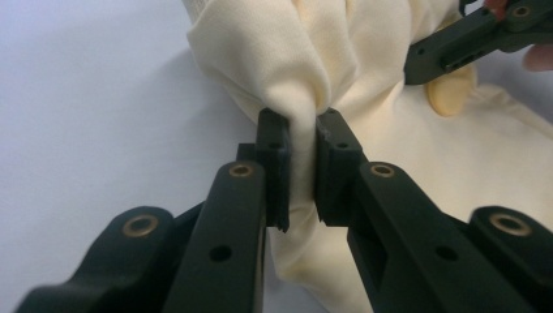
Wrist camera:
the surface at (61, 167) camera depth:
101 mm
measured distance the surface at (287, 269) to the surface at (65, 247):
73 mm
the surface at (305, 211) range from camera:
96 mm
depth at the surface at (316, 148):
95 mm
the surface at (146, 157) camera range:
111 mm
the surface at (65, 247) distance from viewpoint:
92 mm
